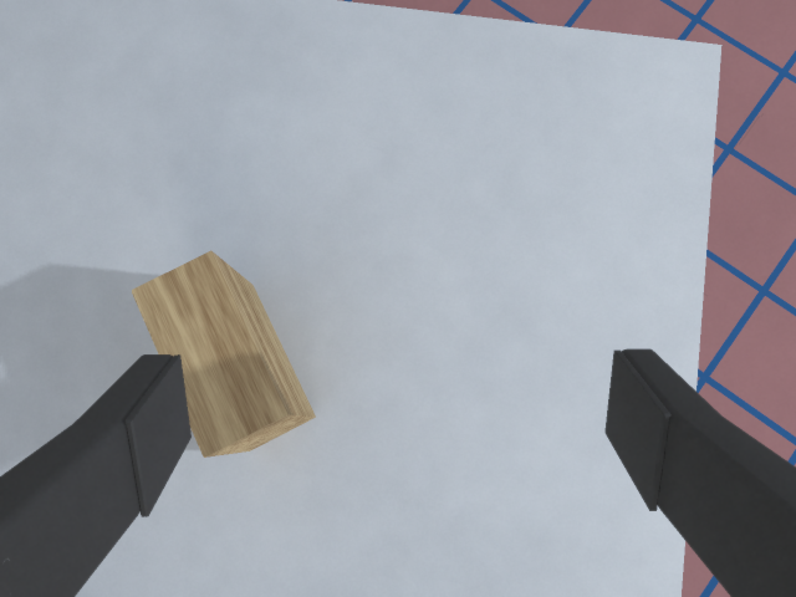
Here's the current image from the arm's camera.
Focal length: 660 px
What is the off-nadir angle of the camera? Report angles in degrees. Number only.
11
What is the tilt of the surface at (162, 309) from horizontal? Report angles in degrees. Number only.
0
